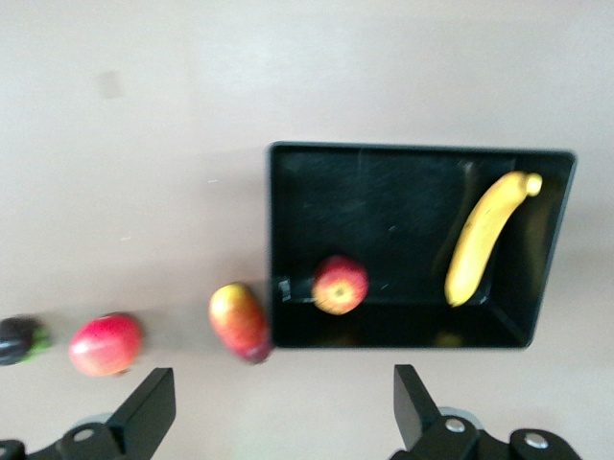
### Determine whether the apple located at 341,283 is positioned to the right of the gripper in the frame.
yes

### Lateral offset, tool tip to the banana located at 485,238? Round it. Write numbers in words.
twenty-four centimetres to the right

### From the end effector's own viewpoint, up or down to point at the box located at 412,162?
up

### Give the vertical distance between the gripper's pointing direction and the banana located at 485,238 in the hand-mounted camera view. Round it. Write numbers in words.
three centimetres up

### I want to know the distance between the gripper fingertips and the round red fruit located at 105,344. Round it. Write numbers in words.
forty-one centimetres

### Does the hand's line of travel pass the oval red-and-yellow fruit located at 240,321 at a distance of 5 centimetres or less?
no

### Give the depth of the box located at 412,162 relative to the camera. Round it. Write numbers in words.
forty-seven centimetres

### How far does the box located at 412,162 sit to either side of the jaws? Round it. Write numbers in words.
fourteen centimetres to the right

